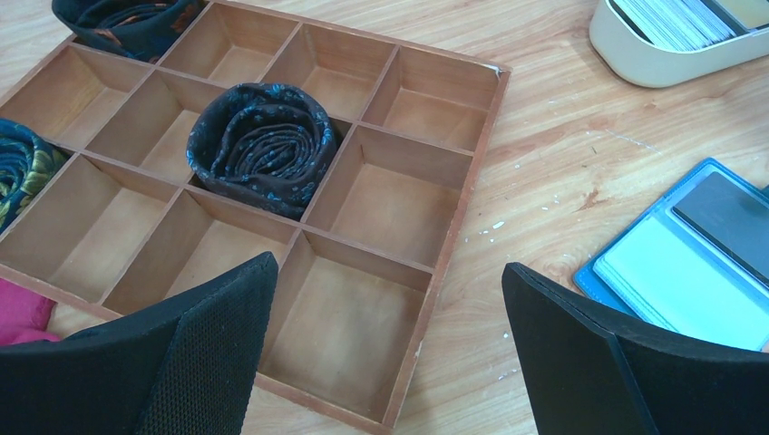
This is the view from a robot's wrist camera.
### Does reaching the card holder @ (x=671, y=276) mean moving the hand left or right?
Should be right.

### How much lateral travel brings the tool tip in line with the dark credit card @ (x=719, y=208)? (in cm)
It comes to 23.0 cm right.

### Does the wooden tray @ (x=123, y=236) lie left or right of the jaws?
Should be left.

### How far should I advance the hand so its fingertips are level with the card holder @ (x=671, y=276)? (in cm)
5.6 cm in the pointing direction.

### How far ahead of the fingertips, along the gripper's axis, is the dark credit card @ (x=719, y=208)? (in cm)
Something like 10.5 cm.

